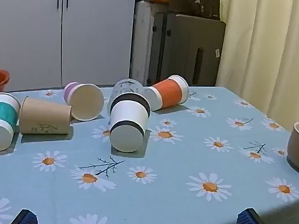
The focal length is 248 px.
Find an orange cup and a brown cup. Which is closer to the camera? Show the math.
Orange cup: pixel (168, 92), depth ≈ 54.4 cm
Brown cup: pixel (44, 116), depth ≈ 40.0 cm
Depths: 40.0 < 54.4
Closer to the camera: brown cup
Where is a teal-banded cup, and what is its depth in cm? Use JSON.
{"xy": [0, 123], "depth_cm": 35.0}
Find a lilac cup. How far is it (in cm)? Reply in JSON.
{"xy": [84, 100], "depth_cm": 47.3}
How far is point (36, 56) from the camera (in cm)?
154.4
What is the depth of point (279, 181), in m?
0.368
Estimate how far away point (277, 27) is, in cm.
99.6
